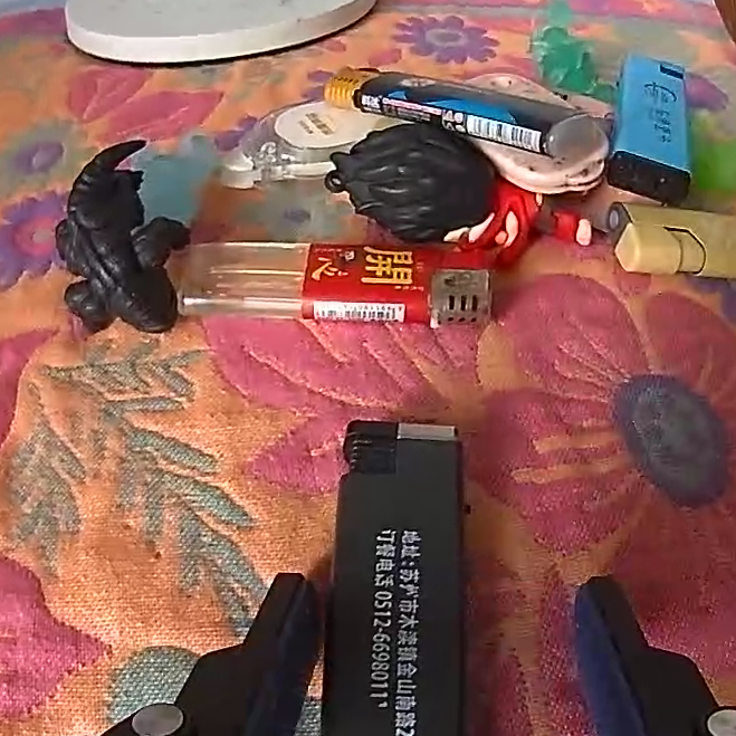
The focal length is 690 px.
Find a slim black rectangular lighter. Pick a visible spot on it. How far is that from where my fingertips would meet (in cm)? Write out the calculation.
Where the fingertips would meet: pixel (438, 597), depth ≈ 13.1 cm
Slim black rectangular lighter: pixel (399, 643), depth ≈ 10.7 cm
Ahead = object depth − fingertip depth = 10.7 − 13.1 = -2.4 cm
Right of the fingertips ≈ -0.6 cm
Down from the fingertips ≈ 0.2 cm
Straight-line distance = √(ahead² + right² + down²) = √((-2.4)² + (-0.6)² + 0.2²) = 2.5 cm
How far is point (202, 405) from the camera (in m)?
0.142
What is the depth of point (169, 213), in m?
0.177
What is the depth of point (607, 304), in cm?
17.4
